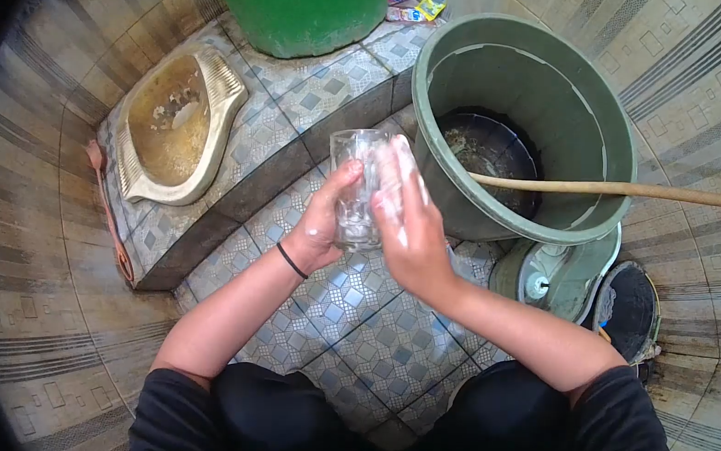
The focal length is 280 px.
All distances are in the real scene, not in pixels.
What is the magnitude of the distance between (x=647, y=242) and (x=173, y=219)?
1.144 m

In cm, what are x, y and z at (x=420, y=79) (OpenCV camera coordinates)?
(7.2, -18.7, 32.2)

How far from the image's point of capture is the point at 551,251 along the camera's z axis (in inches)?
25.41

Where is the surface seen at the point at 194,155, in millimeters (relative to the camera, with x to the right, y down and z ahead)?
(-431, -175, 620)

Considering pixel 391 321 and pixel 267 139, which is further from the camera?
pixel 391 321

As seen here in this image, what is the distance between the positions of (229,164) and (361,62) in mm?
376

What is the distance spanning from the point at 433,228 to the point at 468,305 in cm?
9.0

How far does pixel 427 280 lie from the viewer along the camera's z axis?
27.7cm

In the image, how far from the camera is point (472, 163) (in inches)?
27.11

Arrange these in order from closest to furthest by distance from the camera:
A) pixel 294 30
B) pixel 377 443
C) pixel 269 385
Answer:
pixel 269 385 < pixel 294 30 < pixel 377 443

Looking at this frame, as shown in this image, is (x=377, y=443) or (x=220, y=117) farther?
(x=377, y=443)

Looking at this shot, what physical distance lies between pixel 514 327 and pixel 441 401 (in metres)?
0.503

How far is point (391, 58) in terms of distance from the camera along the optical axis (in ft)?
1.906

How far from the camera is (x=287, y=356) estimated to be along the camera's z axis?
660mm

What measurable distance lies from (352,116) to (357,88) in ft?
0.224

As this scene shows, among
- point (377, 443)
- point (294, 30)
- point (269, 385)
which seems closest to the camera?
point (269, 385)

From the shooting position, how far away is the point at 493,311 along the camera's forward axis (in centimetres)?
26.2

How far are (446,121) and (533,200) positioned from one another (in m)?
0.311

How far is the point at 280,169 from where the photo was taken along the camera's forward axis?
0.631 meters

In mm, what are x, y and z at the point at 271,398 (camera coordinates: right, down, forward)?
(-113, 204, 281)

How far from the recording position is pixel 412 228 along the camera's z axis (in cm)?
27.5

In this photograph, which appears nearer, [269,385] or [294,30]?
[269,385]

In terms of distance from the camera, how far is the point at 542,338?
23.4cm
